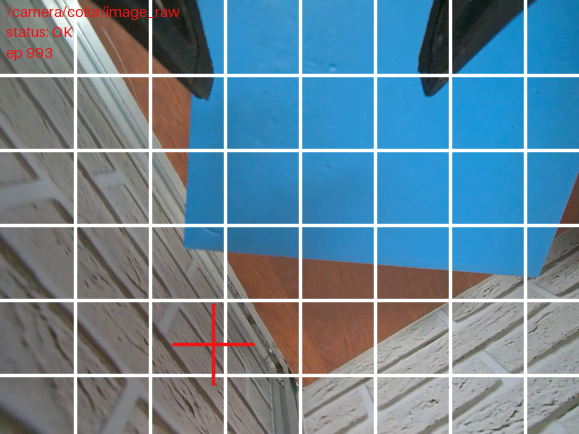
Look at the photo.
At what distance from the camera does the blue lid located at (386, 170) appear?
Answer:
17.6 cm
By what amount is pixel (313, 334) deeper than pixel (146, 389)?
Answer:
17.7 cm
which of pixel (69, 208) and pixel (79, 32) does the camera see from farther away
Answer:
pixel (79, 32)
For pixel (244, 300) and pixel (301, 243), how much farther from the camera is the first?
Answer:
19.2 cm
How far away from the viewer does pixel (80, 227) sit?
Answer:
18.2 cm
